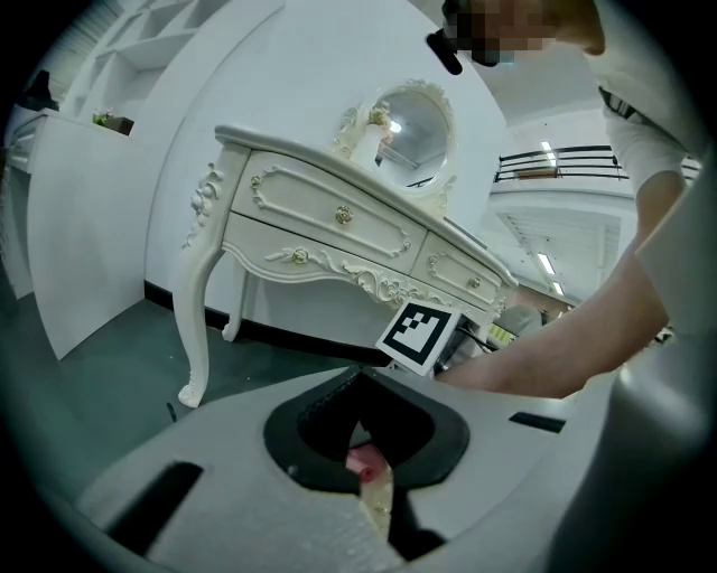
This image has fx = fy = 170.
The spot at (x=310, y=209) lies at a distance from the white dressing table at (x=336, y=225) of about 0.05 meters.
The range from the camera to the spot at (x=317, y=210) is 0.28 meters.
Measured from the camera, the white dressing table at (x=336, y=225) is 0.30 meters away.
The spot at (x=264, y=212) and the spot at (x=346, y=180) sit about 0.15 meters from each other.
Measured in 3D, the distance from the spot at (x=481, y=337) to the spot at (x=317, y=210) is 0.69 meters.
